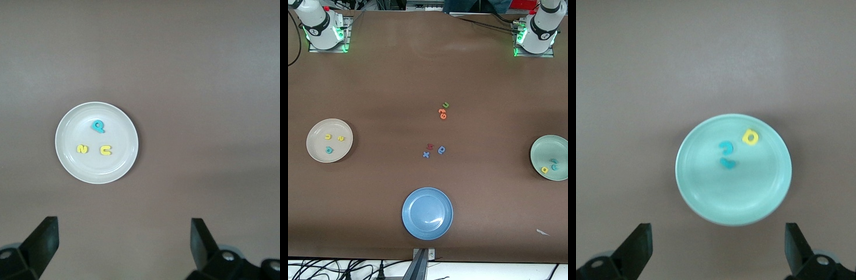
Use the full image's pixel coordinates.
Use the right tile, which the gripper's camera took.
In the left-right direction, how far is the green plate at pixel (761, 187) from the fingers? 5.9cm right
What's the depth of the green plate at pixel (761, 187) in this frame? about 40.3cm
